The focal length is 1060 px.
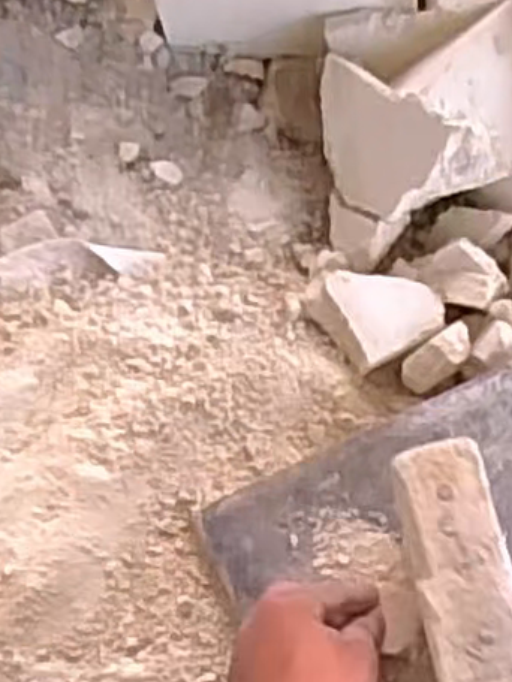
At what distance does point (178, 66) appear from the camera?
34.45 inches

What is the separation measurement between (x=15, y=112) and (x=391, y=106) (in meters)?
0.29

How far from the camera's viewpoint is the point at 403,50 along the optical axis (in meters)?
0.81

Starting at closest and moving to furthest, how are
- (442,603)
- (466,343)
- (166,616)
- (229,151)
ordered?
(442,603), (166,616), (466,343), (229,151)

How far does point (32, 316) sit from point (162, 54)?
0.27m

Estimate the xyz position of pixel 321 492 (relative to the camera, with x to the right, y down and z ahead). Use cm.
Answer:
(4.0, 9.4, 64.8)

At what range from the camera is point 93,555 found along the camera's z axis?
625mm

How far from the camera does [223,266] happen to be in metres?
0.78

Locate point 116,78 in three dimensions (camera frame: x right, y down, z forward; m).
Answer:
(-0.109, -0.205, 0.867)

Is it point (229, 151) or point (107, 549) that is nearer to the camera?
point (107, 549)

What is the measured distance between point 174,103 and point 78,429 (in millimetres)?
323

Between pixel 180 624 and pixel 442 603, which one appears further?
pixel 180 624

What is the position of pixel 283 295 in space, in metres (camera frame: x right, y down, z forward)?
(0.020, -0.031, 0.752)

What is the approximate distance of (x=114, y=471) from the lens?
646 mm

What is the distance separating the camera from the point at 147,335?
0.71m

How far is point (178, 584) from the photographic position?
634 mm

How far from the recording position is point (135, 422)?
0.66 m

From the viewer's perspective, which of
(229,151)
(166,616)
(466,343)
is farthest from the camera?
(229,151)

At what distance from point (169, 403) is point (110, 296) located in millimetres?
105

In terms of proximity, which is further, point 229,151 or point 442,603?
point 229,151

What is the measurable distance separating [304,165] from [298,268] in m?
0.09

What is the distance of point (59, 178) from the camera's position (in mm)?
815
